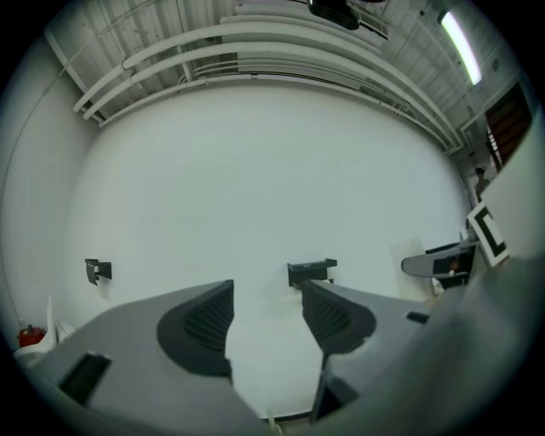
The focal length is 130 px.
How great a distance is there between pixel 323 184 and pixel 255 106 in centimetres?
71.9

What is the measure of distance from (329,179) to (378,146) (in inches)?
26.12

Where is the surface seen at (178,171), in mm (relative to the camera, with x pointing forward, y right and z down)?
(546, -477, -234)

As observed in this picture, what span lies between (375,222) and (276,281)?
0.581 m

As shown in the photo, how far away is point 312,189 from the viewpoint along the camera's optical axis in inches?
22.41

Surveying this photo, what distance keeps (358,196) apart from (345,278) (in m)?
0.417

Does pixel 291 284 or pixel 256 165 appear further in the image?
pixel 256 165

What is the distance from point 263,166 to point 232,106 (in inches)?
22.84

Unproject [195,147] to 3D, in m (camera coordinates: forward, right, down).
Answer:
(0.589, -0.420, -0.382)

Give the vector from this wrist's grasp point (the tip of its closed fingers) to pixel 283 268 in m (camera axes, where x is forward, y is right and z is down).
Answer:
(0.374, 0.037, 0.148)

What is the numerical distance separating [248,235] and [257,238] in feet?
0.126

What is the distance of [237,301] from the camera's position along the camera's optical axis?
0.437 metres

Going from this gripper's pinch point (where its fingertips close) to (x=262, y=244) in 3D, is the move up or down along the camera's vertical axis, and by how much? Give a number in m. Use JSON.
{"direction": "down", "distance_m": 0.054}

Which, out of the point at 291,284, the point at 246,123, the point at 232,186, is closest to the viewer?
the point at 291,284

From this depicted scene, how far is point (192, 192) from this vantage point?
0.525 meters

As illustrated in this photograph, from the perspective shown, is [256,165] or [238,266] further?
[256,165]

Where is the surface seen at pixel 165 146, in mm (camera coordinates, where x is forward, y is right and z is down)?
(580, -641, -425)

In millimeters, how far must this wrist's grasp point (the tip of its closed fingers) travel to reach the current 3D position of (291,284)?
406

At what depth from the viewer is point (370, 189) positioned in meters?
0.619

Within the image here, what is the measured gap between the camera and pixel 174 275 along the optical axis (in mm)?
433

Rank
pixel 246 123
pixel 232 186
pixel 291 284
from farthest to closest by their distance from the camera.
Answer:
pixel 246 123, pixel 232 186, pixel 291 284

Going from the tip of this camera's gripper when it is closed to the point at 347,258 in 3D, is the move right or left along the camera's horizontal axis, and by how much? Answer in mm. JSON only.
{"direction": "right", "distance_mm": 331}

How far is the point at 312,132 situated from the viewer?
68.7cm

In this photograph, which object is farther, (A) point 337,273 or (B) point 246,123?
(B) point 246,123

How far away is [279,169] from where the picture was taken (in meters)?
0.586

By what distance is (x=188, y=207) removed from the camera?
0.508 meters

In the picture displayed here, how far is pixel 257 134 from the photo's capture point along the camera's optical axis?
640 millimetres
